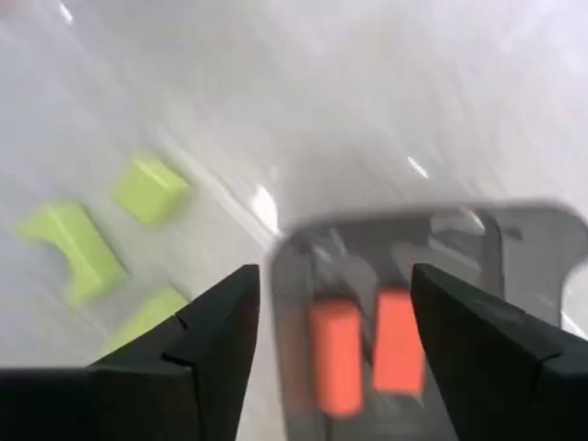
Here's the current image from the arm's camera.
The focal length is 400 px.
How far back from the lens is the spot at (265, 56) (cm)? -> 24.9 cm
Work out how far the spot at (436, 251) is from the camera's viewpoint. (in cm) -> 24.8 cm
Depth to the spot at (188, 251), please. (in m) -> 0.272 m
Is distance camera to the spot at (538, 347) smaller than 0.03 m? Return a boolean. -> false
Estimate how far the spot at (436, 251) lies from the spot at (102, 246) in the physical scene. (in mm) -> 218 mm
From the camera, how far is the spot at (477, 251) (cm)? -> 24.4 cm
